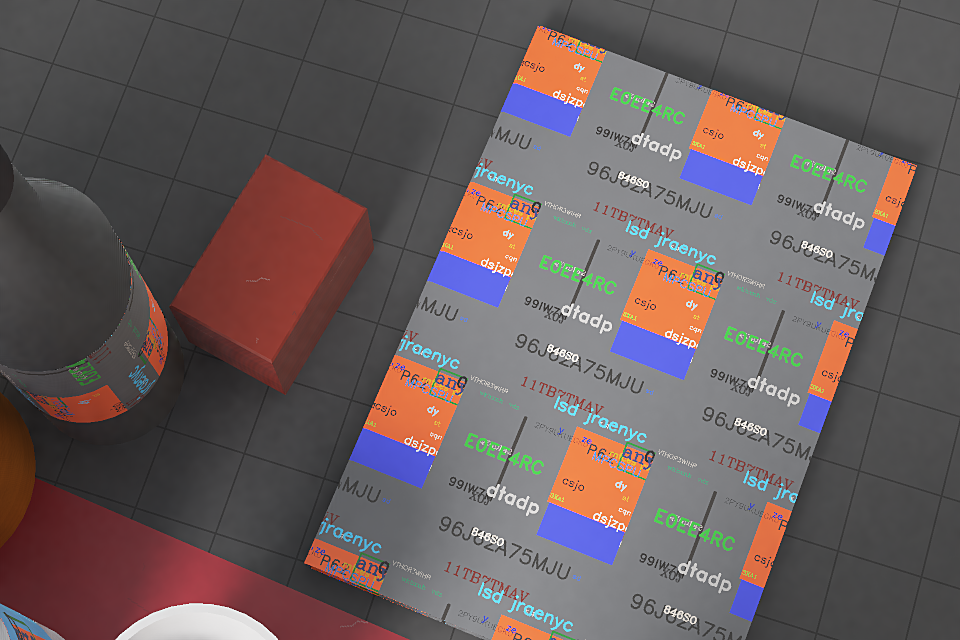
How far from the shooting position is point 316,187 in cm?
68.6

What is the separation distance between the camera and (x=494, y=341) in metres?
0.71

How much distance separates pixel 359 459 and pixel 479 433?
0.156 ft

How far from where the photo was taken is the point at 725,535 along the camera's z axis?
689 millimetres

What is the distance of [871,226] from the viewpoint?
724mm

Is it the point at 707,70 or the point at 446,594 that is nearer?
the point at 446,594

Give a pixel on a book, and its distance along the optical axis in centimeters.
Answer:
(615,361), 70.9 centimeters

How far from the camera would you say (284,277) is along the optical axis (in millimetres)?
676

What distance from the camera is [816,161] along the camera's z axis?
28.83 inches

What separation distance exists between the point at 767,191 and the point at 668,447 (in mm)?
114

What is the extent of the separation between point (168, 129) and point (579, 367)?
0.20 m

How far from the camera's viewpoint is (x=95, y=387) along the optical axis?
2.071ft

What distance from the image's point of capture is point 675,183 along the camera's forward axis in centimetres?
72.9

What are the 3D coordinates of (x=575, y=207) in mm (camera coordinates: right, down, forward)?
(38, -45, 727)

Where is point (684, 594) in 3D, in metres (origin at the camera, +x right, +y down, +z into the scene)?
(0.078, 0.104, 0.683)

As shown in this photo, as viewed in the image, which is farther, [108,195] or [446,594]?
[108,195]

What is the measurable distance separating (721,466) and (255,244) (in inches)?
7.80
